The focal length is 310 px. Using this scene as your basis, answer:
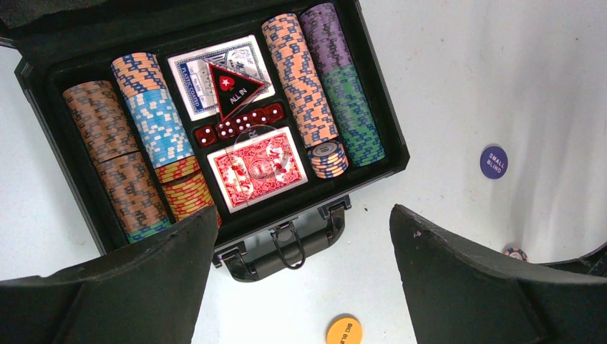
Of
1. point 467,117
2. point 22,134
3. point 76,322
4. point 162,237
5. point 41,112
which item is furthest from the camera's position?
point 467,117

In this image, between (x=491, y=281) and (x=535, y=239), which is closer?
(x=491, y=281)

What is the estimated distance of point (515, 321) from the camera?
0.061 m

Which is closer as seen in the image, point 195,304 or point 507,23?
point 195,304

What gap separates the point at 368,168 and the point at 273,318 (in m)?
0.207

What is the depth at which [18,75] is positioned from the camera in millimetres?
247

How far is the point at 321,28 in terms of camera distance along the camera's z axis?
0.323 m

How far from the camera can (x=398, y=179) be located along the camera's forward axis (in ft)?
1.316

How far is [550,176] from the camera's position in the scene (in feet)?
1.558

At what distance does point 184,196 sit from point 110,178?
64mm

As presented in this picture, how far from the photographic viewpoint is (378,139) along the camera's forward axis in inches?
13.48

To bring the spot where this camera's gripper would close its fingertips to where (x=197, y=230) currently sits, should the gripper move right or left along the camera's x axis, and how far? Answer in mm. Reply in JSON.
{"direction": "left", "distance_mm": 41}

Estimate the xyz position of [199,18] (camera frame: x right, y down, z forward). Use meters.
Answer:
(-0.099, -0.143, 0.283)

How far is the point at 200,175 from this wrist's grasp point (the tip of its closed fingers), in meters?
0.183

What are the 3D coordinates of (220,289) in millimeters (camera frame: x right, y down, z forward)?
(-95, 131, 343)

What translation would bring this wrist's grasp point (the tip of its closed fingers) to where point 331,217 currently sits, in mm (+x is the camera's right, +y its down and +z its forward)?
(29, 31, 191)

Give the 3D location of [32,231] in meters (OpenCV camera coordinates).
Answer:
(-0.263, 0.057, 0.293)

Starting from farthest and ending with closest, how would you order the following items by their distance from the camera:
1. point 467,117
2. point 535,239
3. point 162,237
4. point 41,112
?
point 535,239, point 467,117, point 41,112, point 162,237

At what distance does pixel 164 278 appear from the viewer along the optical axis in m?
0.093

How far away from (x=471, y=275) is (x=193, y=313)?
98 mm

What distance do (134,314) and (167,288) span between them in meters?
0.018

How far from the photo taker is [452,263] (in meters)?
0.085

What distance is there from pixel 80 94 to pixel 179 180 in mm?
110

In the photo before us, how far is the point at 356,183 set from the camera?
333mm

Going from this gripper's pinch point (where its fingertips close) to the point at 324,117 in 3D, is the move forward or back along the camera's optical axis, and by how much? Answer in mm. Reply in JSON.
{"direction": "forward", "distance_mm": 174}

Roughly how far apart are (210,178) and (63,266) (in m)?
0.167

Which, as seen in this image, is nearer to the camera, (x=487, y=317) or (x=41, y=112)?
(x=487, y=317)
